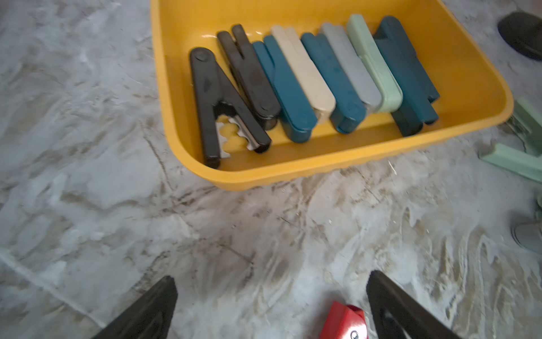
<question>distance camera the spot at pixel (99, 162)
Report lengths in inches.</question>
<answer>Approximately 7.6 inches.</answer>
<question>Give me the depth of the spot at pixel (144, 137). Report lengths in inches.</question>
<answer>8.2 inches, roughly.</answer>
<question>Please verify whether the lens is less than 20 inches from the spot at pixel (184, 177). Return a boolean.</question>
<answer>True</answer>
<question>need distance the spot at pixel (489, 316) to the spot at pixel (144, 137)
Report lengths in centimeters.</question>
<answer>Roughly 40.0 centimeters.</answer>
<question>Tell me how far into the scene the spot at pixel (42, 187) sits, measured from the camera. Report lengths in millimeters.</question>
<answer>The spot at pixel (42, 187) sits about 179 millimeters away.</answer>
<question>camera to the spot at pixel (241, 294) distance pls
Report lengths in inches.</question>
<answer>6.7 inches or so.</answer>
